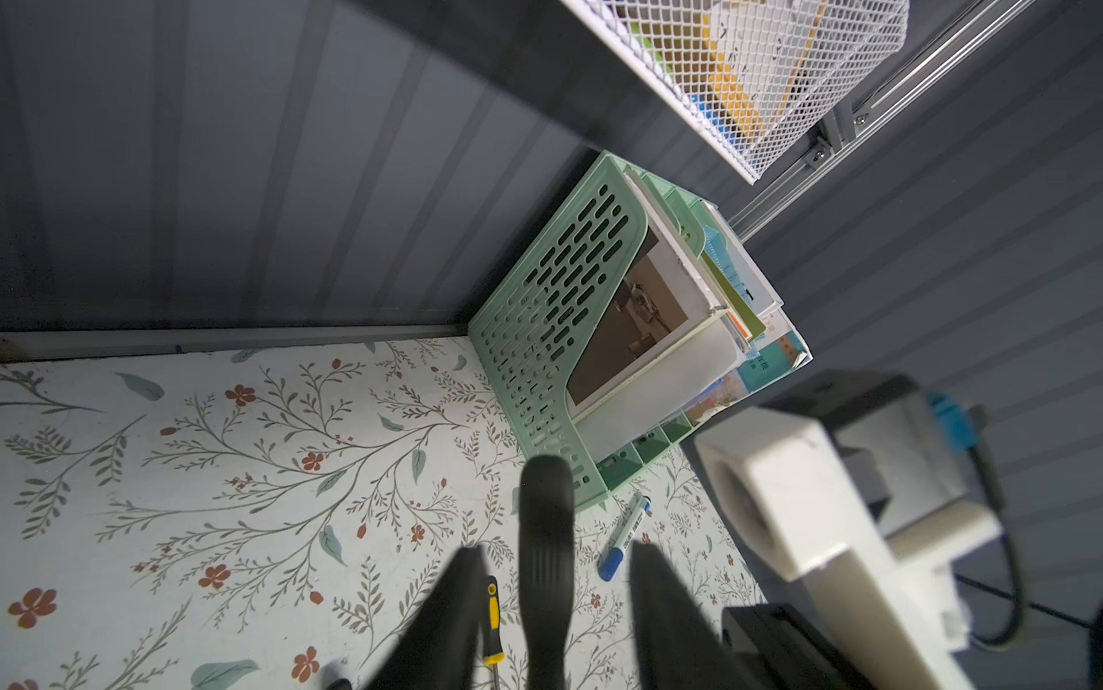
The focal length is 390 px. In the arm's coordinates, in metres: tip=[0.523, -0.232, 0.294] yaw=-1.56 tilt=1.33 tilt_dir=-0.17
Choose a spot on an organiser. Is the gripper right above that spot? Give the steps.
Organiser: at (548, 298)
Spot straight below the gripper: (551, 563)
Offset right in the picture ≈ 0.089 m
Offset up in the picture ≈ 0.300 m
Picture right, in the arm's axes = (cos(yaw), sin(yaw)) = (cos(-1.56), sin(-1.56)) = (0.011, -1.000)
Picture up, in the arm's axes = (-sin(yaw), cos(yaw)) = (1.000, 0.011)
Move = offset right · picture right + offset up · picture up = 0.089 · (0.011, -1.000) + 0.300 · (1.000, 0.011) = (0.301, -0.086) m
New position = tip + move = (0.523, -0.232) + (0.301, -0.086) = (0.824, -0.318) m
Length of the move = √(0.301² + (-0.086)²) = 0.313 m
Lined up (within 0.02 m)? 0.313 ≥ 0.02, so no
